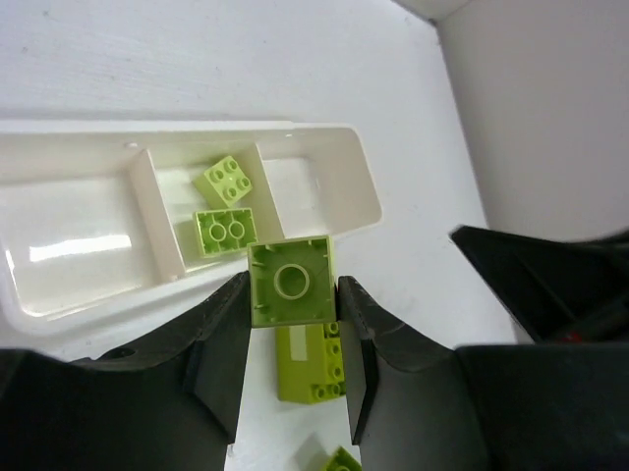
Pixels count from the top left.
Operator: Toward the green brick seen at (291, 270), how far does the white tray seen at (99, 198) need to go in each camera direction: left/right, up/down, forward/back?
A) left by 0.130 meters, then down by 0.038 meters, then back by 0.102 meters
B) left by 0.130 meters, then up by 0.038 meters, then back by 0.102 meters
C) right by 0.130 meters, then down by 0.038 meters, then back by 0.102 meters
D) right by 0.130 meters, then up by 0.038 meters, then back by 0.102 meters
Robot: C
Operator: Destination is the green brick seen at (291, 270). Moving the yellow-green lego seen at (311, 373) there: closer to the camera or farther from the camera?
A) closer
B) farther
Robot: A
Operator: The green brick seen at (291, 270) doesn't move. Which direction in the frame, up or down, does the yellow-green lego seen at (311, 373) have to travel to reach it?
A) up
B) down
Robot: A
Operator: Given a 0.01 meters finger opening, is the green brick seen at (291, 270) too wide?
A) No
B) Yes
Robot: B
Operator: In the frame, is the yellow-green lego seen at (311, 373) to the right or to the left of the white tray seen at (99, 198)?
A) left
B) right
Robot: B
